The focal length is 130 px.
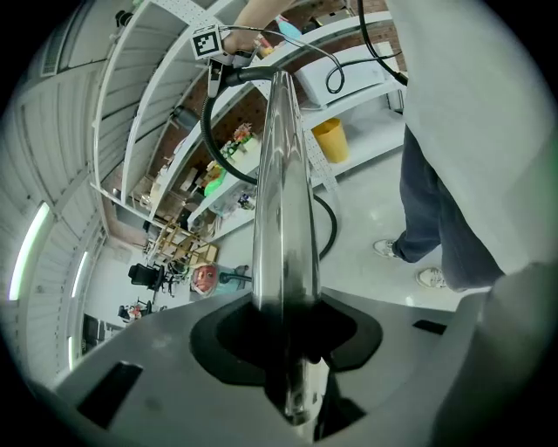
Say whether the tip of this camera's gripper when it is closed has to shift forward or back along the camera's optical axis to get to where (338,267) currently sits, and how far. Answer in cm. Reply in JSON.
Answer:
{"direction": "forward", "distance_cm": 67.5}

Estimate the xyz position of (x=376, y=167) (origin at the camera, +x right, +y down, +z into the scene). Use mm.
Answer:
(767, -455, 910)

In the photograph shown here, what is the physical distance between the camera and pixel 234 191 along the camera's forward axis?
168.0 centimetres

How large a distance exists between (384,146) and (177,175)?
2.268 meters

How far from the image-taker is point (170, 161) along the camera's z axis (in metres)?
1.006

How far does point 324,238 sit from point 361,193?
447 millimetres

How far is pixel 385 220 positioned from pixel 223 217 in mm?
1680

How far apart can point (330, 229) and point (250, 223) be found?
99.0 centimetres

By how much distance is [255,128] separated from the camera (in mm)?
1176

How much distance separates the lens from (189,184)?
1318 millimetres

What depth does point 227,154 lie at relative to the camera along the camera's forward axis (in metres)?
0.992

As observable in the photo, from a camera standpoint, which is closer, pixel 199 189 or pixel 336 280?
pixel 336 280

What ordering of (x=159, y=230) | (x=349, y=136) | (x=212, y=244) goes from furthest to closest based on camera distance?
(x=159, y=230), (x=212, y=244), (x=349, y=136)

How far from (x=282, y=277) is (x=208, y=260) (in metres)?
1.865

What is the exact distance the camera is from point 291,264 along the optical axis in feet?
0.262

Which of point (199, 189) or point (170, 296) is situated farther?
point (170, 296)

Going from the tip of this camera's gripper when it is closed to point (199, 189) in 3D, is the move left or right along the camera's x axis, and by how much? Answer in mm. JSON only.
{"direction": "left", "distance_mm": 842}

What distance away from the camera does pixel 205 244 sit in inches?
70.06

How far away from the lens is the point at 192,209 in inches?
48.32

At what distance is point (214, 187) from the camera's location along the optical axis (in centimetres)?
106.5

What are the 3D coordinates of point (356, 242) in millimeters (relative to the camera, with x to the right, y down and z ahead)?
(473, 128, 787)

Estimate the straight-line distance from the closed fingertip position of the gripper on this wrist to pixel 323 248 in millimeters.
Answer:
859

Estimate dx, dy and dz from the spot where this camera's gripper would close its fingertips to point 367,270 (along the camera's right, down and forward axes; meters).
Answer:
(0.487, 0.226, 0.563)

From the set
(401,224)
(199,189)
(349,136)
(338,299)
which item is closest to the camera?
(338,299)

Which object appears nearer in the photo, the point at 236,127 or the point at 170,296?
the point at 236,127

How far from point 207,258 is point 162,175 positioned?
113.0cm

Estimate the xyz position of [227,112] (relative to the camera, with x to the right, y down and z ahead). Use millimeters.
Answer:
(-532, -1072, 1011)
